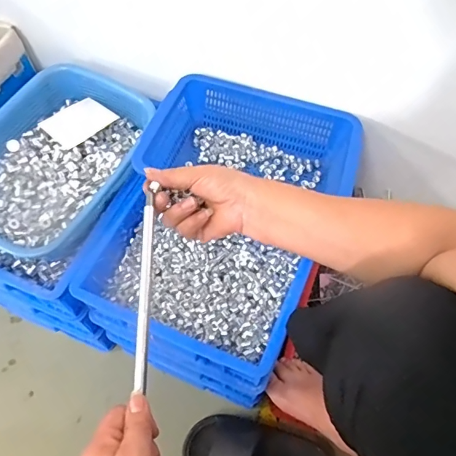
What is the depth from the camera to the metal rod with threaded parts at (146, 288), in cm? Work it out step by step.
Edge pixels: (152, 181), (138, 392)
Actual size across the view ≈ 20.9 cm
Size in the image = √((152 - 138)² + (392 - 181)²) = 211 px
Focal length ≈ 430 px
Distance = focal length · actual size / size in the image = 430 · 20.9 / 211 = 42.6 cm
